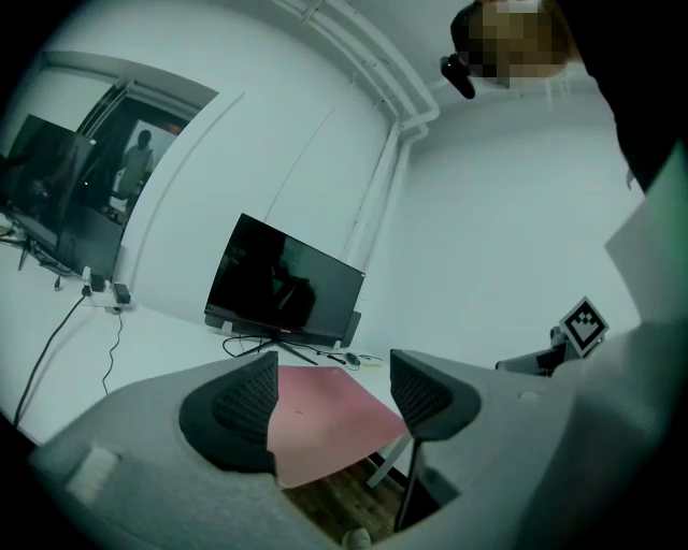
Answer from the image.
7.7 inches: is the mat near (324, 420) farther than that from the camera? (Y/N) Y.
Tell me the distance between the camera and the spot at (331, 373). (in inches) About 24.5 inches.
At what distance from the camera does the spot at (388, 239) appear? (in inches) About 51.1 inches.
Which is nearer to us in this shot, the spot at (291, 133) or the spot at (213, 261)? The spot at (213, 261).
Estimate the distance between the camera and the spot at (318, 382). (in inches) About 20.4 inches.
